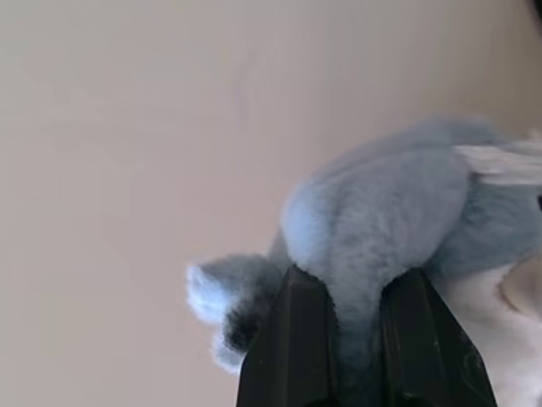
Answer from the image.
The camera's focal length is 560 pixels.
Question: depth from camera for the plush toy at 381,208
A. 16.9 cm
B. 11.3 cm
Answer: B

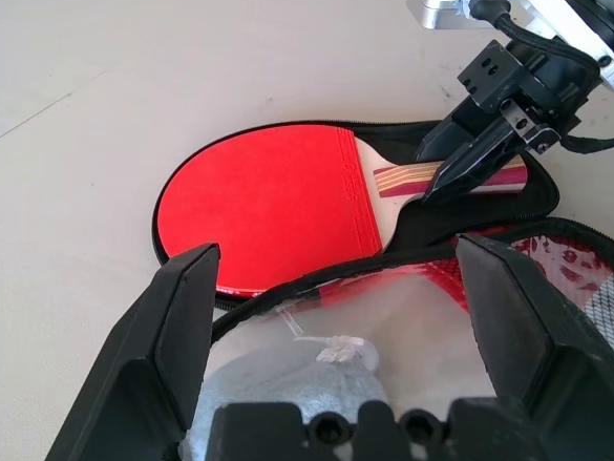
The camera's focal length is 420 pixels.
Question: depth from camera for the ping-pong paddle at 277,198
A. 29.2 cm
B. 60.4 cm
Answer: A

